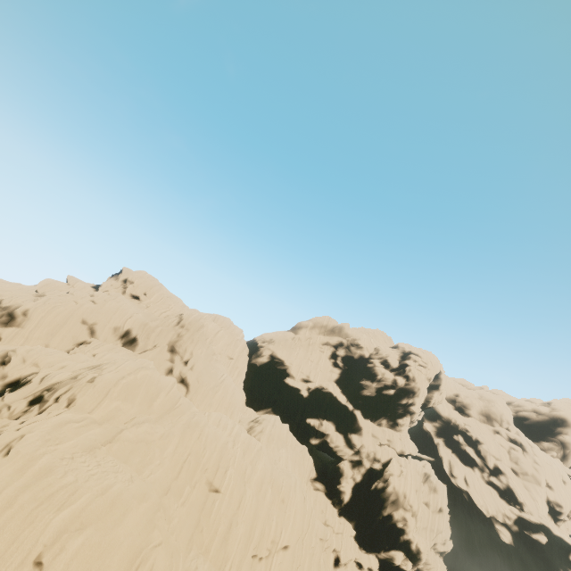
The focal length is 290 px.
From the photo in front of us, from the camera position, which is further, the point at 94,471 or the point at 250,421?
the point at 250,421

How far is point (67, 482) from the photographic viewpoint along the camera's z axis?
40.8 ft

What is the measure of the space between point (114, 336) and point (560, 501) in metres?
83.0

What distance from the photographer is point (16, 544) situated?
10211 mm

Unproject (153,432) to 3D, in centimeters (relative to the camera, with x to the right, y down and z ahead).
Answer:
(-972, 1084, 2109)

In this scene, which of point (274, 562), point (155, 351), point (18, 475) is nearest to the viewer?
point (18, 475)

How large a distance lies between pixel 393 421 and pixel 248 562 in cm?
3582

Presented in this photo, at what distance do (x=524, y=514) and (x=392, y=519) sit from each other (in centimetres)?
2525

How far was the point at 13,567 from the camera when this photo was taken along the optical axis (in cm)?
990

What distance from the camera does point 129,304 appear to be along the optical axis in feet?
130

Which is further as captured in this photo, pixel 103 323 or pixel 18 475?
pixel 103 323

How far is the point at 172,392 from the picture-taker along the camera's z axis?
26531mm

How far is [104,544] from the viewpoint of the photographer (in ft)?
37.9

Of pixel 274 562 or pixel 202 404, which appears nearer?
pixel 274 562

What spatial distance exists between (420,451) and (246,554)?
189ft

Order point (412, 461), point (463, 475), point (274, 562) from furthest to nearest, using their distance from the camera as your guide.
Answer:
point (463, 475)
point (412, 461)
point (274, 562)

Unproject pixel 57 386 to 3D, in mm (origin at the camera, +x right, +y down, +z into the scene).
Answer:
(-14958, 6645, 18734)

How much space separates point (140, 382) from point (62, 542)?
40.7 feet

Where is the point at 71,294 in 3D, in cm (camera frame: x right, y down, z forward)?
(-2779, 122, 3712)

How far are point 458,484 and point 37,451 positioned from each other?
66686 mm

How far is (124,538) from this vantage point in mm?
12273

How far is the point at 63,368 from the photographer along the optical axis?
886 inches

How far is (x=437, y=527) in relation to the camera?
155ft
